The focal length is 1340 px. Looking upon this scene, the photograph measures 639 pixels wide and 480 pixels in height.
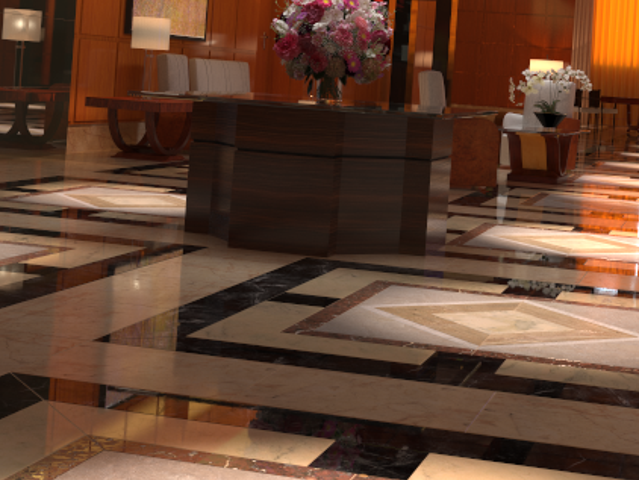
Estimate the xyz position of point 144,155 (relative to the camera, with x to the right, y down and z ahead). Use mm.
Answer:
(-1564, -767, 12126)

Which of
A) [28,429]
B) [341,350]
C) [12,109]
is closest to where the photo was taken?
[28,429]

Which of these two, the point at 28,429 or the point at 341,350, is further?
the point at 341,350

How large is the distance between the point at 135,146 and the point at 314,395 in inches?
340

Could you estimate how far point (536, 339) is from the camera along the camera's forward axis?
16.0 feet

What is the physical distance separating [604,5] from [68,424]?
3104cm

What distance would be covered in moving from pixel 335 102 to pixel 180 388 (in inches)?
137

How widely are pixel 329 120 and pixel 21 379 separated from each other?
2977 mm

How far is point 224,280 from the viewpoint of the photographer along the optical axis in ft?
18.8

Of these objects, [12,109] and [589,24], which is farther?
[589,24]

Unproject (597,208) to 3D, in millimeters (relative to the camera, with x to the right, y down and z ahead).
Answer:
(2121, -240, 10201)

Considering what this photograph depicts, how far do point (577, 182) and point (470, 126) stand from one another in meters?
2.25

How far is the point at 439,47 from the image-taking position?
22.5 meters

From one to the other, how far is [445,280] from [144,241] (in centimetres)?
160

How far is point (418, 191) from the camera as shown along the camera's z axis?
685 centimetres

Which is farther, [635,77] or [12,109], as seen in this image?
[635,77]

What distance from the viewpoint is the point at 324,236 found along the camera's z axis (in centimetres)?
660

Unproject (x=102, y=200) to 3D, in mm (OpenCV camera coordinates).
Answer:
(-1358, -255, 8530)

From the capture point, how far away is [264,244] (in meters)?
6.70

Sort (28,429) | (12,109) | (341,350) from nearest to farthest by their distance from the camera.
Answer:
(28,429) → (341,350) → (12,109)

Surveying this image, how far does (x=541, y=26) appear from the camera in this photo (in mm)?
33388

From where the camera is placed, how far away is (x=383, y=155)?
6.79 metres

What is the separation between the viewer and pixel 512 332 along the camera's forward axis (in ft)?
16.3
